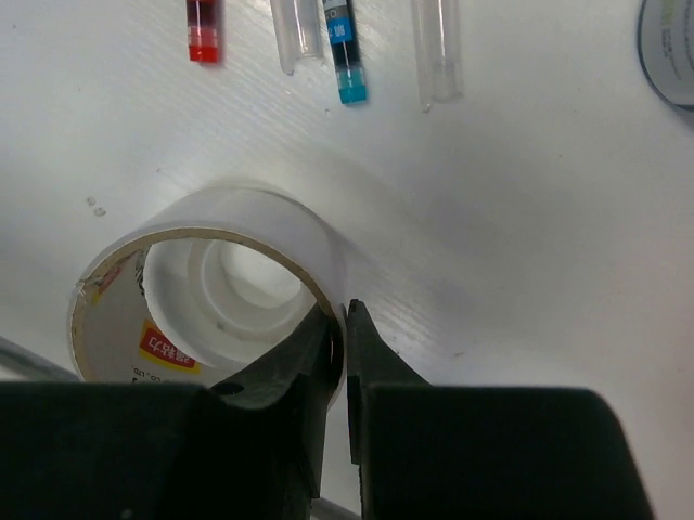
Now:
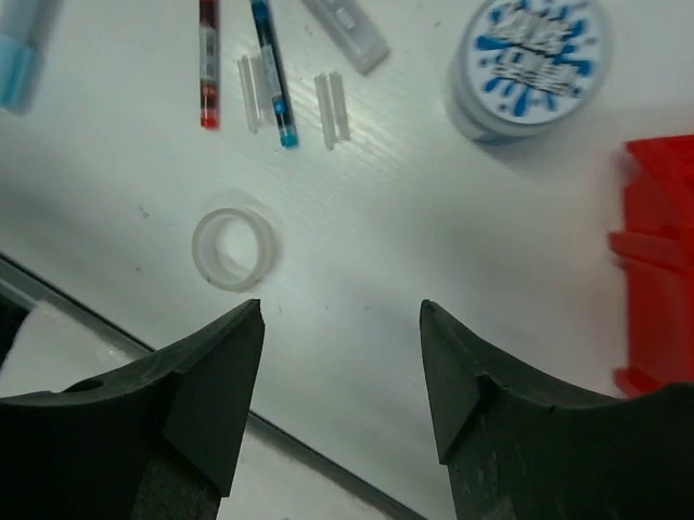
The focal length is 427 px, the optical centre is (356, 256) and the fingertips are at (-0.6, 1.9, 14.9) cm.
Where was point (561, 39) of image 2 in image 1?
out of view
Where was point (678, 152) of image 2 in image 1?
out of view
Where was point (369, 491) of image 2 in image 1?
out of view
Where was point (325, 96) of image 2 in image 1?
[427, 21]
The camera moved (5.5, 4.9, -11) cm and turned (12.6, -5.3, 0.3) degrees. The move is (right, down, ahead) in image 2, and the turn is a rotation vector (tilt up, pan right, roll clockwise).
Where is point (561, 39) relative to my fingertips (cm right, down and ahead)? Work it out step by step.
Same point in image 1: out of view, so can't triangulate
Estimated depth ≈ 18.1 cm
Right of the camera = (x - centre x) * depth / focal length = (561 - 356) * 18.1 / 427 = 8.7 cm
Down from the camera = (y - centre y) * depth / focal length = (39 - 256) * 18.1 / 427 = -9.2 cm
Offset = (right, down, depth) - fingertips = (8.7, -9.2, 18.1) - (-0.6, 1.9, 14.9) = (9.3, -11.1, 3.2) cm
Between the fingers? no
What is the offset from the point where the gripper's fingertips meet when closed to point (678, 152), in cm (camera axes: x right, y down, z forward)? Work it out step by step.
Same point in image 1: out of view, so can't triangulate
Estimated depth ≈ 21.3 cm
Right of the camera ≈ 16.3 cm
Down from the camera ≈ -5.3 cm
Offset = (right, down, depth) - fingertips = (16.3, -5.3, 21.3) - (-0.6, 1.9, 14.9) = (16.9, -7.2, 6.4) cm
Between the fingers? no
